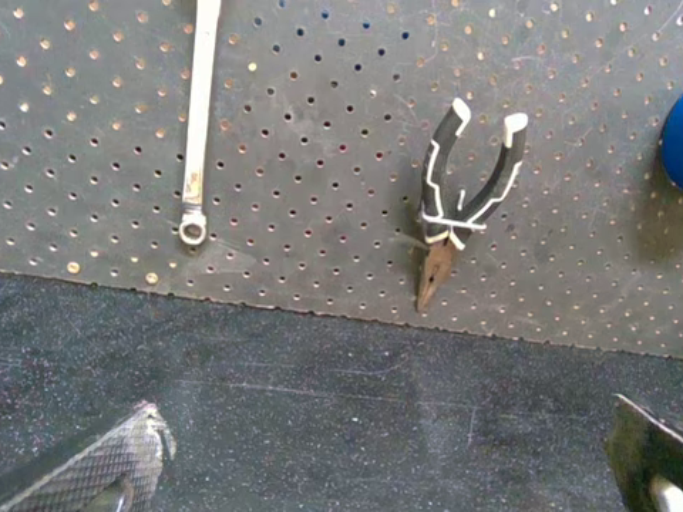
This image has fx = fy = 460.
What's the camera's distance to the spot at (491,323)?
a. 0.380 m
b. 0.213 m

a

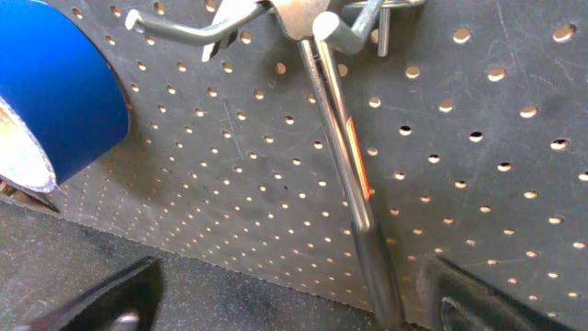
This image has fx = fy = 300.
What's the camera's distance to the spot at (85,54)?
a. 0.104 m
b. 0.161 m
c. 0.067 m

b

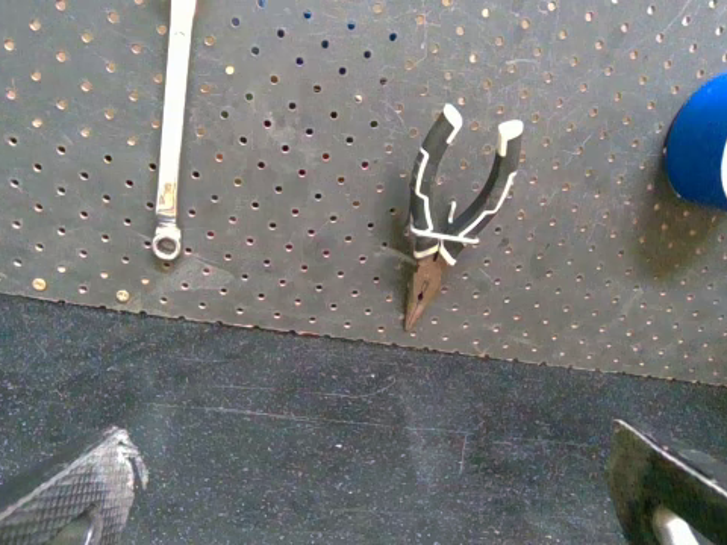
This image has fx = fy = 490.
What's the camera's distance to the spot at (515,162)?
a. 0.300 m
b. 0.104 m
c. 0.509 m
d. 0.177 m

a

